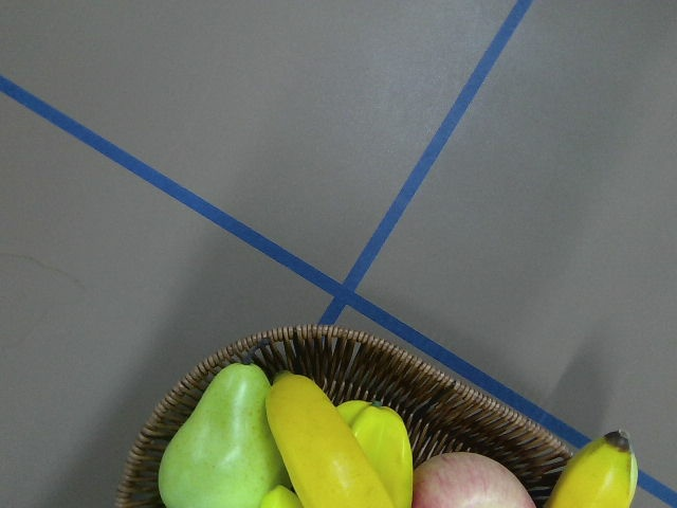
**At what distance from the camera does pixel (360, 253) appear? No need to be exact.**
35 centimeters

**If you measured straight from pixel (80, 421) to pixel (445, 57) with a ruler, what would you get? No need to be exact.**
37 centimeters

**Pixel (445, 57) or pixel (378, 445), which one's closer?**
Pixel (378, 445)

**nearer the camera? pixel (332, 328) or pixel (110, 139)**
Pixel (332, 328)

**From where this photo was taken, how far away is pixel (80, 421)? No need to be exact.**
33 centimeters

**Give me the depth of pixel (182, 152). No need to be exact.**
35 centimeters

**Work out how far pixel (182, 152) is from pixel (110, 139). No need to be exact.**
5 centimeters

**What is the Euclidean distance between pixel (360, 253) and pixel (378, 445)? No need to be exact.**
13 centimeters

